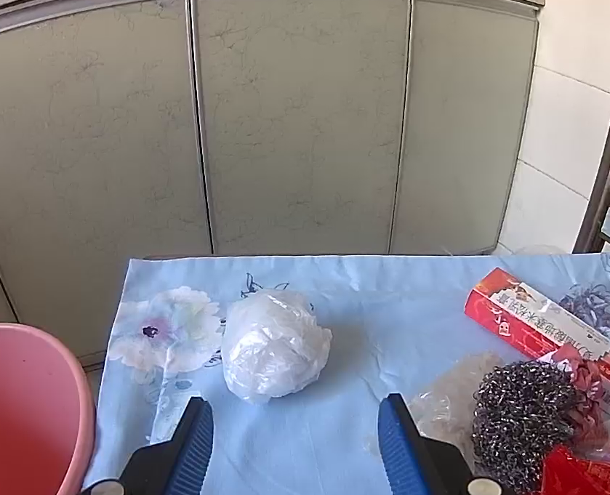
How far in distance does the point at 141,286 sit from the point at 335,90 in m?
0.565

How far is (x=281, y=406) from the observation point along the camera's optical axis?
25.1 centimetres

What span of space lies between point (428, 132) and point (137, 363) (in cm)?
79.5

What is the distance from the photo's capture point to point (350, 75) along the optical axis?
764 mm

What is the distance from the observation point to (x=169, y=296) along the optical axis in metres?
0.325

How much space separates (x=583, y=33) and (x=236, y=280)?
93.4 centimetres

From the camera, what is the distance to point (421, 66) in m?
0.810

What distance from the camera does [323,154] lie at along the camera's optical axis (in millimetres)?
824

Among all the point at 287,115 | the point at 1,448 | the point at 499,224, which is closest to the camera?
the point at 1,448

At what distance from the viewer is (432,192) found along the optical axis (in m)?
0.987

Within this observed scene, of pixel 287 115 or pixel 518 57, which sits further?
pixel 518 57

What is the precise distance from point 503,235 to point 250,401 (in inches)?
43.24

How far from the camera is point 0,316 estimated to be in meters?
0.689

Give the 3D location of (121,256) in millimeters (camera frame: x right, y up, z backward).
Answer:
(-326, -12, -751)

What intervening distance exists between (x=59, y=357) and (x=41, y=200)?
477 millimetres

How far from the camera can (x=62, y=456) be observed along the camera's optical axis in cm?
35.1

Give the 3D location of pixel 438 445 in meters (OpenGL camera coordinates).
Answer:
(0.030, -0.043, -0.089)

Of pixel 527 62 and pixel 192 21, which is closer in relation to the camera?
pixel 192 21

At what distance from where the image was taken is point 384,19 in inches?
28.72

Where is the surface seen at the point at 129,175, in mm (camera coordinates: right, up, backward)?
(-285, 122, -689)

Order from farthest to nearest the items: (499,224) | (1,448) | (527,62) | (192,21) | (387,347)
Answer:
(499,224) > (527,62) > (192,21) > (1,448) > (387,347)

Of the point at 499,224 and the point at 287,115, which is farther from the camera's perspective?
the point at 499,224

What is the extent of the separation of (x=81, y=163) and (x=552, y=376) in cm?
68.6
